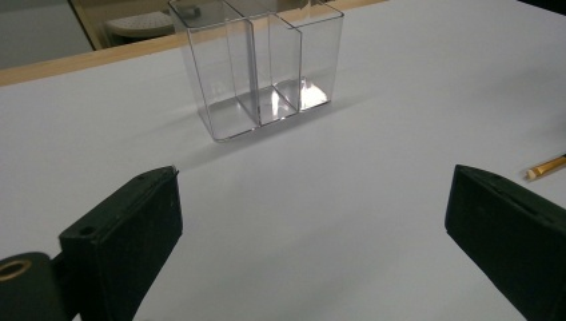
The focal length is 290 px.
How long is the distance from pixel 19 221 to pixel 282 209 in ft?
0.611

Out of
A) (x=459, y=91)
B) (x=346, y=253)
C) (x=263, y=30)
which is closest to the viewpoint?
(x=346, y=253)

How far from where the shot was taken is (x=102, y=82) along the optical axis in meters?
0.328

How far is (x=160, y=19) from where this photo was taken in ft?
5.394

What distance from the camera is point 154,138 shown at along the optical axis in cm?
26.3

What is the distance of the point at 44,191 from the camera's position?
0.221 metres

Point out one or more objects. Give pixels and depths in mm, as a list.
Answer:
- organizer (260,63): 226 mm

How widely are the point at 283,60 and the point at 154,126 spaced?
0.453 feet

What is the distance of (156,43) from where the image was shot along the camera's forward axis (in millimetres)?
436

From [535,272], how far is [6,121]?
1.308ft

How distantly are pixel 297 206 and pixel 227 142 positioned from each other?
91mm

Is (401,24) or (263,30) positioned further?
(401,24)

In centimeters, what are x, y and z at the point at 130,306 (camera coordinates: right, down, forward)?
(-3.5, 3.3, 6.5)

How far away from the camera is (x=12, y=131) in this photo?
0.888 ft

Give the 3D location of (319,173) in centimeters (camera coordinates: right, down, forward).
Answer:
(2.9, 1.0, 23.3)

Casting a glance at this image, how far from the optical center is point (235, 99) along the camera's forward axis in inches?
9.32

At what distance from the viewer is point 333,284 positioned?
0.566ft

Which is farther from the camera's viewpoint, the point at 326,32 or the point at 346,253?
the point at 326,32
